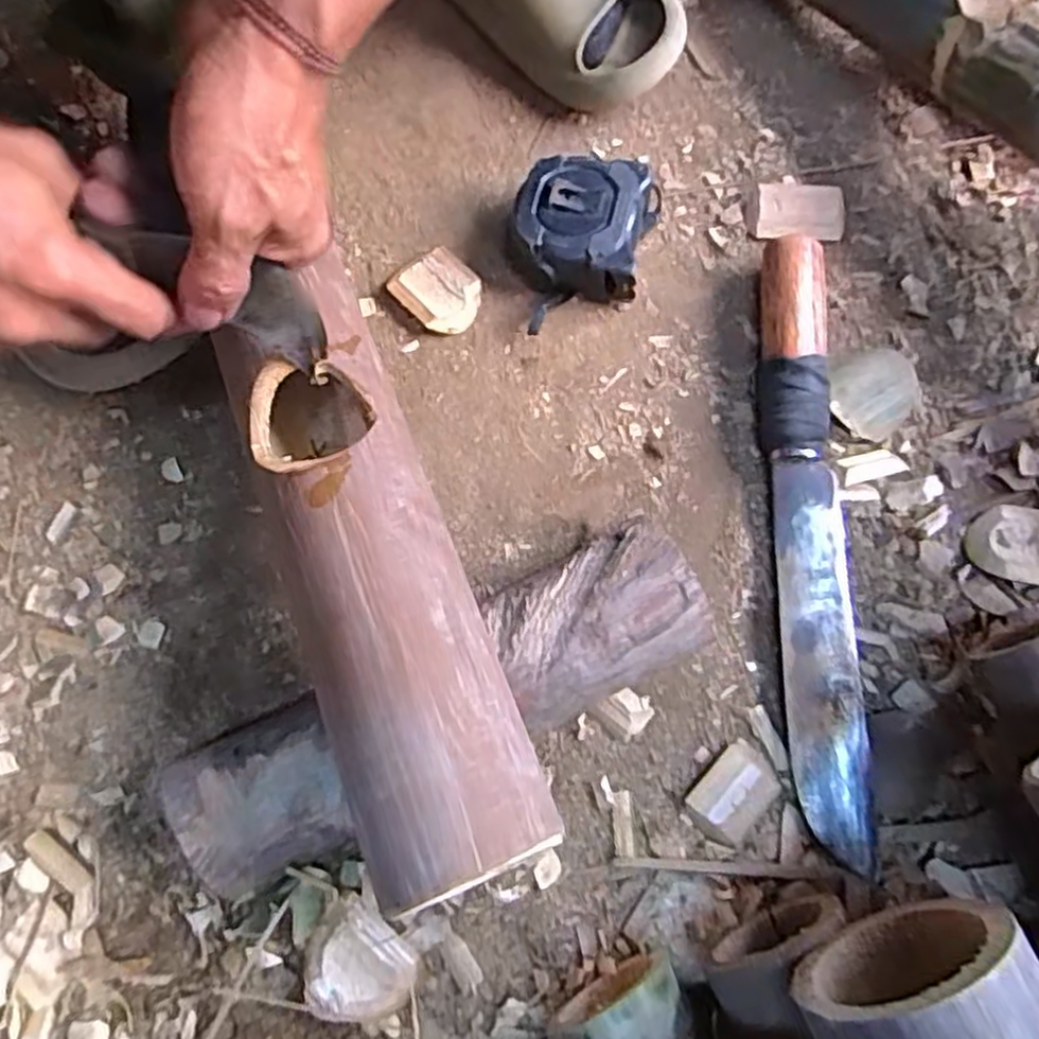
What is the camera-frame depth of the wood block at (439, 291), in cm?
49.6
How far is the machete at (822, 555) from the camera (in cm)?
42.4
